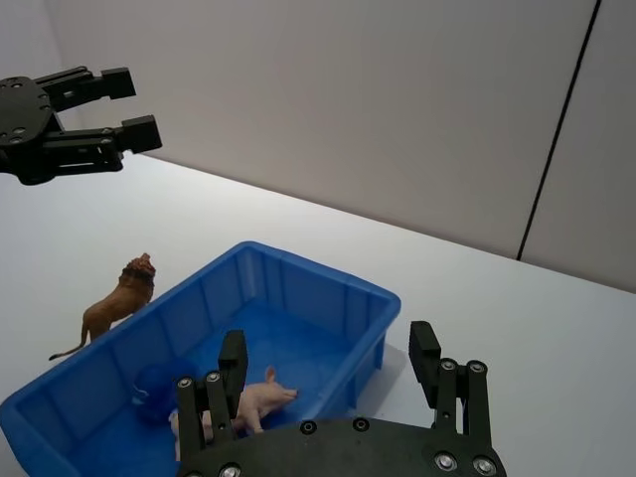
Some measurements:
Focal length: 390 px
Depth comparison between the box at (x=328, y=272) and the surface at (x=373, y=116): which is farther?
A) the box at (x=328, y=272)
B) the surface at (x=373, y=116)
B)
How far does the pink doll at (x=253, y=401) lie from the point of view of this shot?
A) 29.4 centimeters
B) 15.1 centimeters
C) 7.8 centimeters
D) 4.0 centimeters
A)
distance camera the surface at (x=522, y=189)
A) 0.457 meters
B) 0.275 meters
A)
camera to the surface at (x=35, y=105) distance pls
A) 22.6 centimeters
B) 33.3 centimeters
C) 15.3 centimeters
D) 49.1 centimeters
A)
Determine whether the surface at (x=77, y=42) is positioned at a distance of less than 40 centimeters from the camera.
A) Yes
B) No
B)
